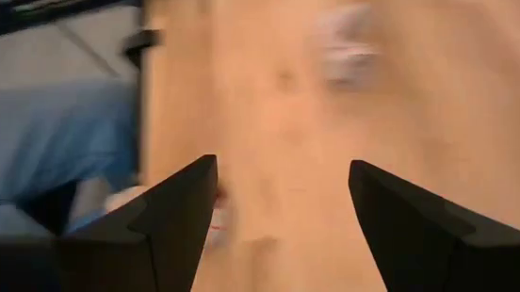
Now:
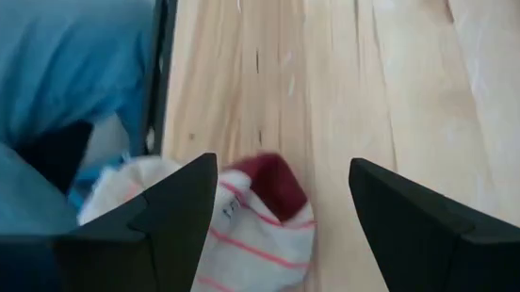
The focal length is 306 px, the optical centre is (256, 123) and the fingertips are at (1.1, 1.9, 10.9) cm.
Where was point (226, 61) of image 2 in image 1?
[178, 124]
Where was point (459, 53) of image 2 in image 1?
[298, 110]
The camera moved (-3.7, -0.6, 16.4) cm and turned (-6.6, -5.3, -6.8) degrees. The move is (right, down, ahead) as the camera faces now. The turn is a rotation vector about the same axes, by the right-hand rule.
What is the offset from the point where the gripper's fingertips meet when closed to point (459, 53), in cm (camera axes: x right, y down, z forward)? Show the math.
In image 1: (298, 110)
Lens distortion: small
Corrected for the turn = (298, 110) rotated by (6.6, 5.3, 6.8) degrees = (331, 81)
Parallax in x = 331 − 459 = -128 px
Pixels from centre = 331 − 256 = 75 px
Depth = (focal length × move right − pixels from centre × move ahead) ÷ parallax = (306 × (-3.7) − 75 × 16.4) ÷ (-128) = (-1132.2 − 1230) ÷ (-128) = -2362.2 ÷ (-128) = 18.5 cm
Right of the camera ≈ 12.5 cm
Down from the camera ≈ -4.3 cm
Offset = (right, down, depth) − fingertips = (12.5, -4.3, 18.5) − (1.1, 1.9, 10.9) = (11.4, -6.2, 7.6) cm
Is that point where the fingertips would close? no
